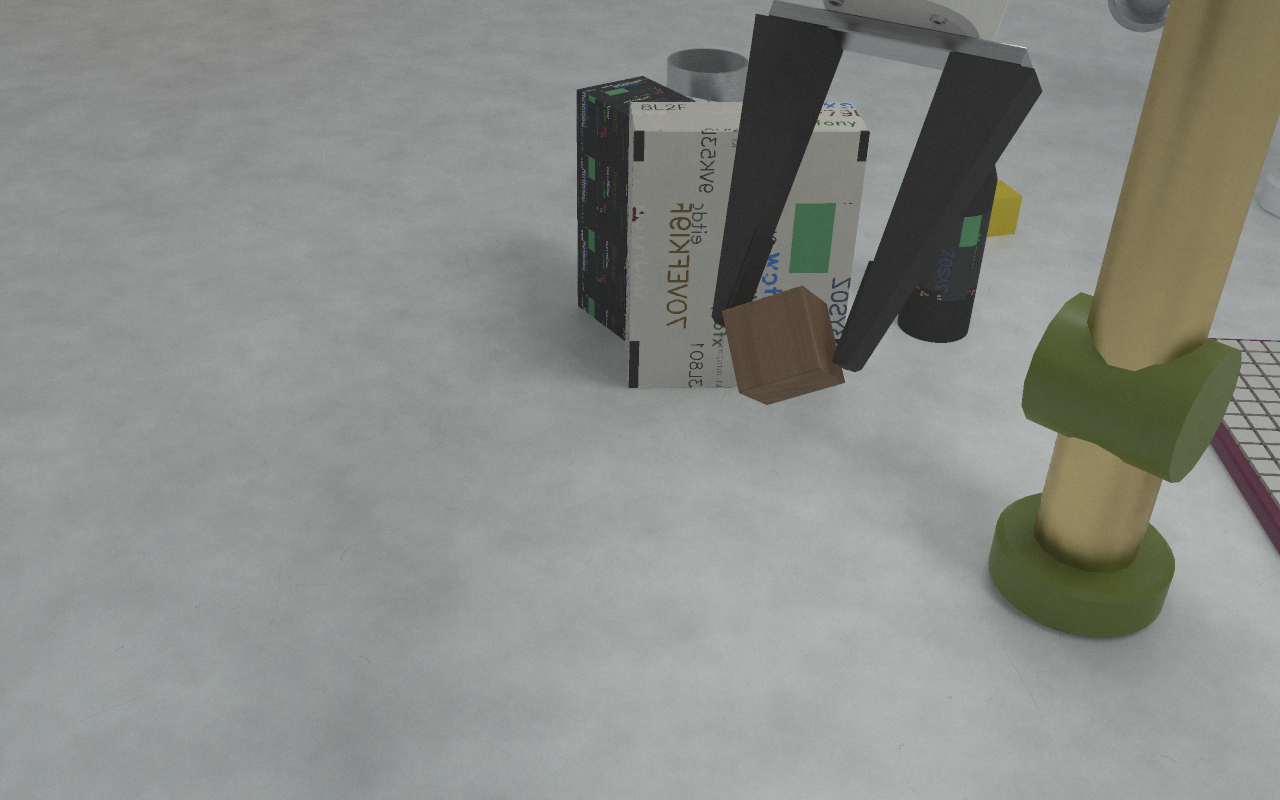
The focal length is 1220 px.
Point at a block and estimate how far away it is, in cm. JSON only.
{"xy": [782, 346], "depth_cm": 37.8}
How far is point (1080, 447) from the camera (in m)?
0.695
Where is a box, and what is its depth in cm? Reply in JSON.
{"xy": [691, 231], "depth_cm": 88.0}
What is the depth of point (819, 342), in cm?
37.9
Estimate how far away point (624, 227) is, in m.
0.957
